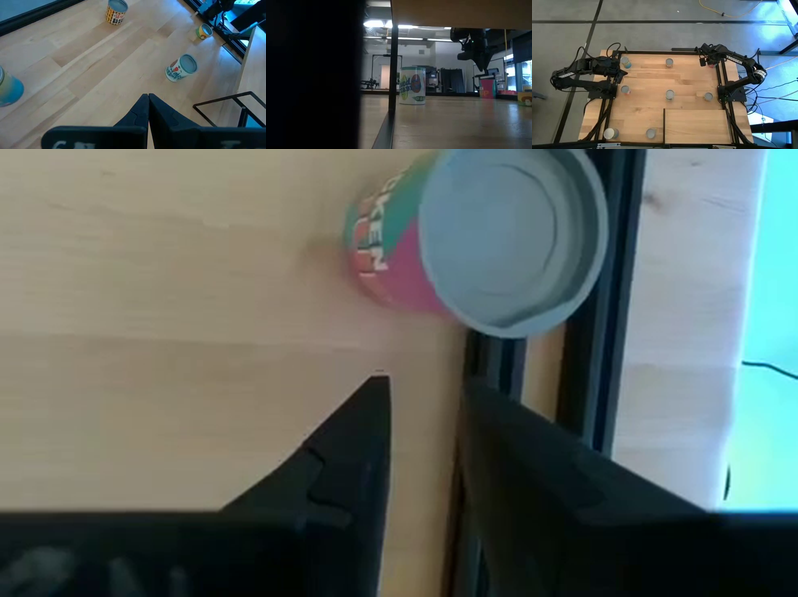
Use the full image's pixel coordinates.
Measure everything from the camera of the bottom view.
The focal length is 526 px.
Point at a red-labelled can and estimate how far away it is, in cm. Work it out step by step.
Location: (489, 227)
Edge pixels: (433, 153), (540, 331)
Span in pixels = sqrt((540 - 433)^2 + (331 - 153)^2) = 208 px
True span: about 6.4 cm
Depth = focal length * true span / span in pixels = 526 * 6.4 / 208 = 16.2 cm
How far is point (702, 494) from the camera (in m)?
0.305
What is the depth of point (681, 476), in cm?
29.9
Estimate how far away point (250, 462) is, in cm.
22.2
